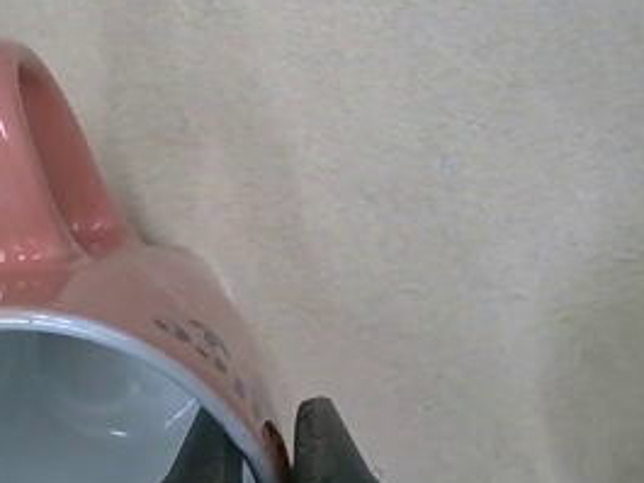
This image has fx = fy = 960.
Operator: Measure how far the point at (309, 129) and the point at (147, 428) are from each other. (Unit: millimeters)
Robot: approx. 70 millimeters
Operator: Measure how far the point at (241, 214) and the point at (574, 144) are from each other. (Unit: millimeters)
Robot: approx. 72 millimeters
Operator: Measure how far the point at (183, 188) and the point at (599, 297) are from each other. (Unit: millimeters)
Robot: approx. 94 millimeters
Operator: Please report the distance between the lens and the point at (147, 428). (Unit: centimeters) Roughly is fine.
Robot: approx. 17 centimeters
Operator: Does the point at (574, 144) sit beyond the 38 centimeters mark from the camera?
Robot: no
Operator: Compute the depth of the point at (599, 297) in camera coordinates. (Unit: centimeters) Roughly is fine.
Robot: approx. 21 centimeters
